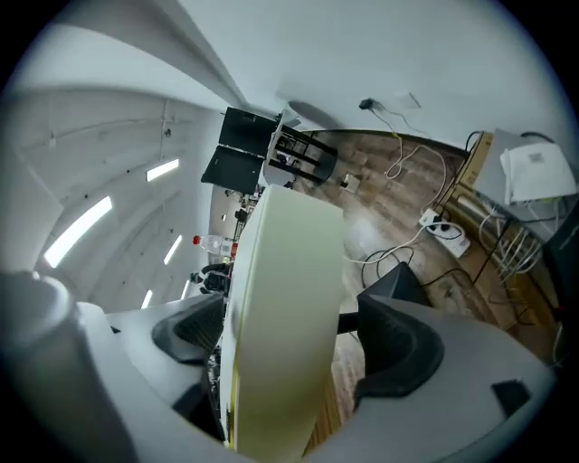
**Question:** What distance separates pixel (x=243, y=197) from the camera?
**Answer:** roughly 487 cm

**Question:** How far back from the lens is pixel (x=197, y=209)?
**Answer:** roughly 454 cm

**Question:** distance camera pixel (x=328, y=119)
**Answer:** roughly 118 cm

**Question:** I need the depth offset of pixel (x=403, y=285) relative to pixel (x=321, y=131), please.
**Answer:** roughly -144 cm

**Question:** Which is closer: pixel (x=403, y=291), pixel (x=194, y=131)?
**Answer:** pixel (x=403, y=291)

